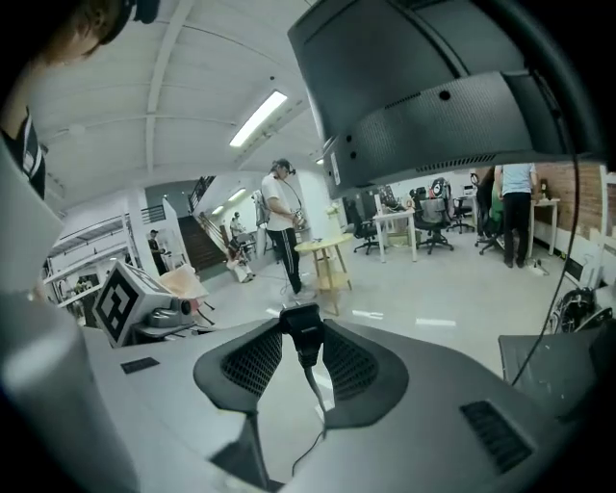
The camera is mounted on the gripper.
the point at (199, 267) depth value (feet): 12.8
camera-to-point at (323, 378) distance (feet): 2.4
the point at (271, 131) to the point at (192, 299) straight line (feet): 9.2
